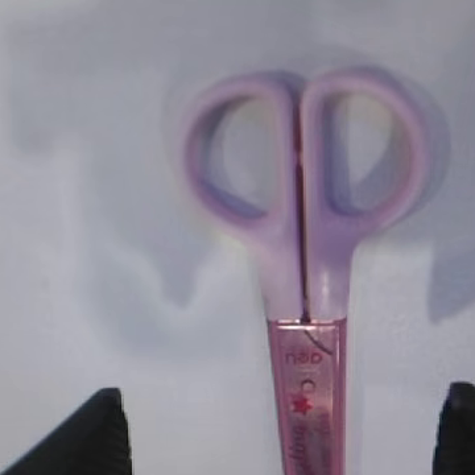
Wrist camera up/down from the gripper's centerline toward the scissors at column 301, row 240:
Up.
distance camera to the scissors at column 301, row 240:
145 mm.
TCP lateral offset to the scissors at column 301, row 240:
Right by 6 mm.
